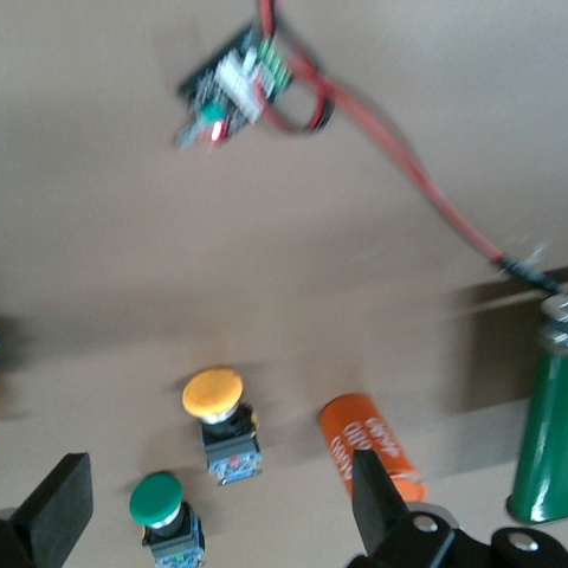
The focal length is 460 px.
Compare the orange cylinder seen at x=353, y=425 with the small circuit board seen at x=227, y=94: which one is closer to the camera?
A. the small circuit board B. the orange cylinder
A
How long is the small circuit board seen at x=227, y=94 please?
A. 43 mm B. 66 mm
B
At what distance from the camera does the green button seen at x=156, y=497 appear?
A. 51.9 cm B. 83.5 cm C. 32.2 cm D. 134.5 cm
C
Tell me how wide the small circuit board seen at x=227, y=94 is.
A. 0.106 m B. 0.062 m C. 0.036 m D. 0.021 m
C
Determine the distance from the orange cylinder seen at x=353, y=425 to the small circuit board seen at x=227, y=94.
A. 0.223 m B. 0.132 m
A
